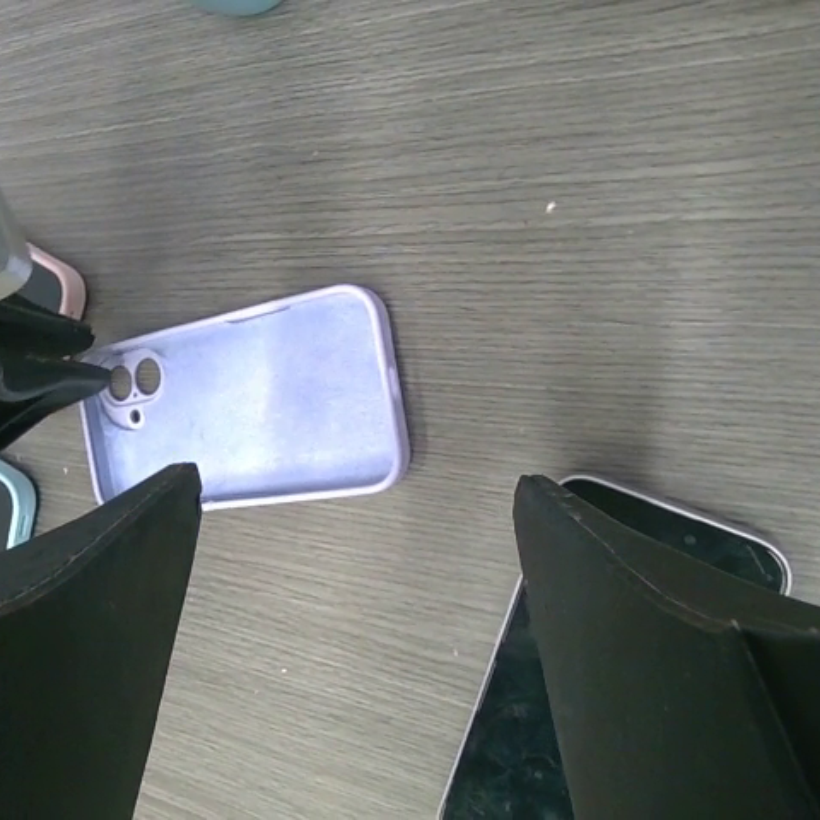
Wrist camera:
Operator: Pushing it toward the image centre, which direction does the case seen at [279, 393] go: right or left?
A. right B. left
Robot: A.
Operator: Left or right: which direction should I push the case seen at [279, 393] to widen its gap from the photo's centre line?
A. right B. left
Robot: B.
